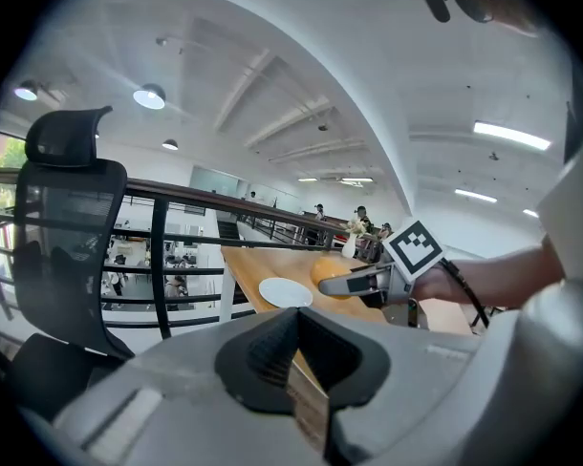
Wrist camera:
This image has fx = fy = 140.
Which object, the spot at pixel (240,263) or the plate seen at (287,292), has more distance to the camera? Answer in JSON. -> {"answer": "spot at pixel (240,263)"}
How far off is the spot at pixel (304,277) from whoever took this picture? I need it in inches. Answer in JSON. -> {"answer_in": 21.1}
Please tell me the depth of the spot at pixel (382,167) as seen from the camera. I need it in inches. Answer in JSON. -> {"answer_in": 76.5}
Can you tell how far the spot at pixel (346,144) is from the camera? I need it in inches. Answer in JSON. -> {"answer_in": 130.3}
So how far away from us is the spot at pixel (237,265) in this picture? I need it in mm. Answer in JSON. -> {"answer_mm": 484}
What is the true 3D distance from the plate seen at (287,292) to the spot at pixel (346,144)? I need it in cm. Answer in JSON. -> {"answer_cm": 411.3}
